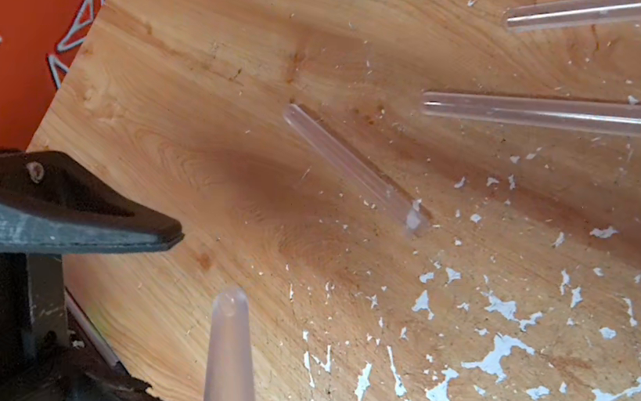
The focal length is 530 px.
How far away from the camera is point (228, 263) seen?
420 millimetres

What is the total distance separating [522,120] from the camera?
13.72 inches

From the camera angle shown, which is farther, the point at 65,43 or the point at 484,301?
the point at 65,43

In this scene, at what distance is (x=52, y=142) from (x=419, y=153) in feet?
1.487

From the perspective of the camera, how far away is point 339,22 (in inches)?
17.54

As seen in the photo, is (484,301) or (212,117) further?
(212,117)

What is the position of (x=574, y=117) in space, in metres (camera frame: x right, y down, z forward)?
(0.141, -0.042, 0.337)

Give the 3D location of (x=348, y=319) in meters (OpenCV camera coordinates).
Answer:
(0.017, 0.076, 0.358)

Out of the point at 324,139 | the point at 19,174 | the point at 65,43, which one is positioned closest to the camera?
the point at 19,174

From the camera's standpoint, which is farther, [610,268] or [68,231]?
[610,268]

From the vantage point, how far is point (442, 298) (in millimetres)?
335

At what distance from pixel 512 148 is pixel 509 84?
40 millimetres

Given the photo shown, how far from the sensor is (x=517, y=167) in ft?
1.123

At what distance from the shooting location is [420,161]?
0.373 meters

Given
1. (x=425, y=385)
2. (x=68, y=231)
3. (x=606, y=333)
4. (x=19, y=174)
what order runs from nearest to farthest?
(x=68, y=231) → (x=19, y=174) → (x=606, y=333) → (x=425, y=385)

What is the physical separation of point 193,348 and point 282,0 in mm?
293

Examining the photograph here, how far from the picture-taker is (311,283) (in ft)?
1.247

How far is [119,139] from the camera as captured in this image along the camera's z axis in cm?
54.0

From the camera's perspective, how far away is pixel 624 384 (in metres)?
0.282

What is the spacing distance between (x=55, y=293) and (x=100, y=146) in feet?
1.271

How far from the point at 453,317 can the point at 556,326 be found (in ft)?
0.175

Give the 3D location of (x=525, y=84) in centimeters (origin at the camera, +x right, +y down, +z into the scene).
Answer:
(12.2, -6.4, 35.8)

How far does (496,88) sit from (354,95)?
99 millimetres
